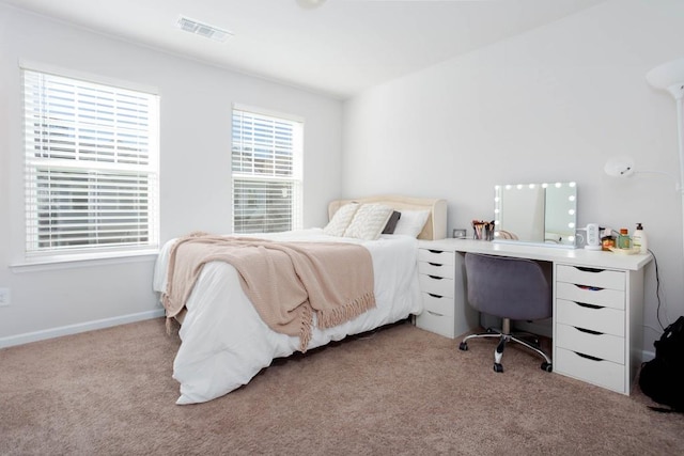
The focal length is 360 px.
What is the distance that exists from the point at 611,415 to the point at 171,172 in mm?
3597

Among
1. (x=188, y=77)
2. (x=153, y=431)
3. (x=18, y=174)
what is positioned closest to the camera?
(x=153, y=431)

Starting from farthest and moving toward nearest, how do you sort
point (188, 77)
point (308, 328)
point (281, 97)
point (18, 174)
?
point (281, 97) → point (188, 77) → point (18, 174) → point (308, 328)

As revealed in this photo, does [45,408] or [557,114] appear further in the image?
[557,114]

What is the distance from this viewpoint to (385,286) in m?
2.75

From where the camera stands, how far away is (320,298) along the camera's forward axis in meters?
2.29

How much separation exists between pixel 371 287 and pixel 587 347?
1.34m

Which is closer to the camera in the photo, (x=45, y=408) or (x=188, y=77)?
(x=45, y=408)

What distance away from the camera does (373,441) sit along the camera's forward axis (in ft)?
5.07

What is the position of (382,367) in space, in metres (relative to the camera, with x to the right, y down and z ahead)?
(0.25, 0.88, 2.24)

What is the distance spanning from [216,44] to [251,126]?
37.2 inches

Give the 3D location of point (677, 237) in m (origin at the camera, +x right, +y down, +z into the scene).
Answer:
(2.09, 0.06, 2.23)

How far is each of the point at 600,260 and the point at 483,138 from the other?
155cm

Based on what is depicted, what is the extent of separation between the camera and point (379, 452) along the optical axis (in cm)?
148

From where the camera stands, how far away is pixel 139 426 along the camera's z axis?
5.35 ft

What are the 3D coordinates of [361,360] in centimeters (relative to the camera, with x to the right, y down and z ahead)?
(13, 87, 235)

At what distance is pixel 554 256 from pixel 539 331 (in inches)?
39.6

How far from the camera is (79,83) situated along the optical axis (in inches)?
114

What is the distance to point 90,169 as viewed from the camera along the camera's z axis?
2967 mm

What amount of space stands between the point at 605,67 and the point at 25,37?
4171mm

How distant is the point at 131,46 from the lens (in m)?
3.10

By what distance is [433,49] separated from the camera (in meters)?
3.22

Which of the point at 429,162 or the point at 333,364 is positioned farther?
the point at 429,162
